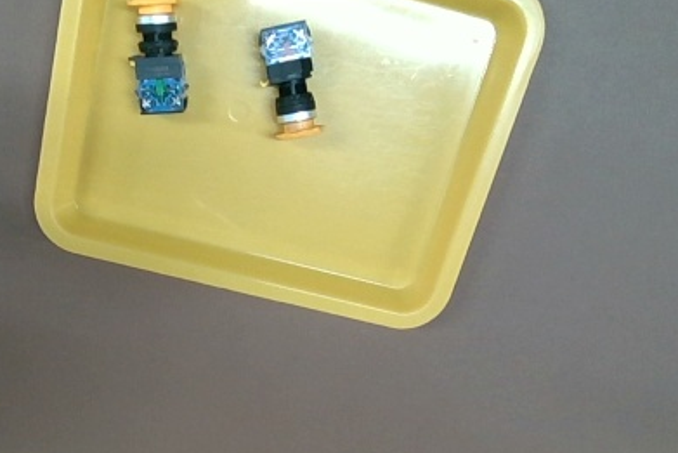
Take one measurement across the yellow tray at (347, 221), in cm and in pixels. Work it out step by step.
Physical size ≈ 33.1 cm
Opposite edges: (55, 51), (494, 169)
Size in pixels = √((494 - 55)² + (169 - 51)²) = 455 px
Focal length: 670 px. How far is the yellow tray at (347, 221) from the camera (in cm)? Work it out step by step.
Depth = focal length · physical size / size in pixels = 670 · 33.1 / 455 = 48.7 cm
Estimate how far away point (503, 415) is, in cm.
58.9
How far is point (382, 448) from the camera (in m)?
0.60
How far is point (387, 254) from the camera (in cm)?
54.8
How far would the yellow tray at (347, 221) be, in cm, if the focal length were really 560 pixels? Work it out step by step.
Depth = focal length · physical size / size in pixels = 560 · 33.1 / 455 = 40.7 cm
